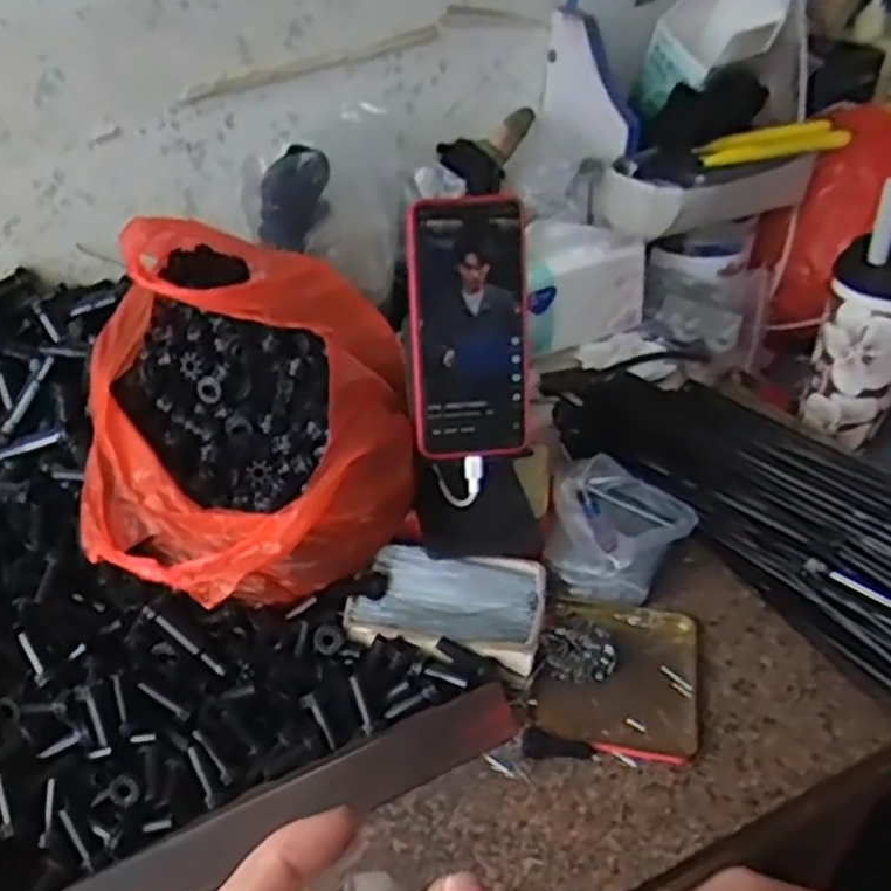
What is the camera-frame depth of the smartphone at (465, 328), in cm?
58.3
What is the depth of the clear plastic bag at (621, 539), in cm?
64.2
